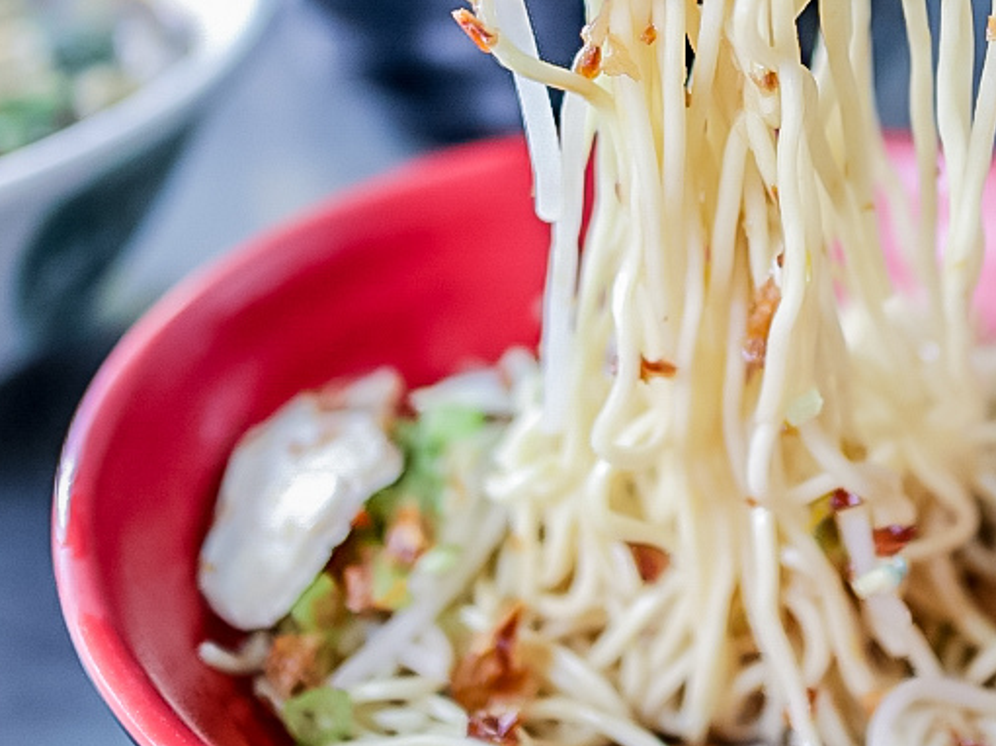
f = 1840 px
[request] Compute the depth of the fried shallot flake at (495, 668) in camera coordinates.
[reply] 24.4 centimeters
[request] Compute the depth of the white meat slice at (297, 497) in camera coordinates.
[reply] 25.1 centimeters
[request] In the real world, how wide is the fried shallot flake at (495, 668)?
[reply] 1.1 centimeters
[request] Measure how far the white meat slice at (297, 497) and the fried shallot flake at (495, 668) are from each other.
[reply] 3.6 centimeters
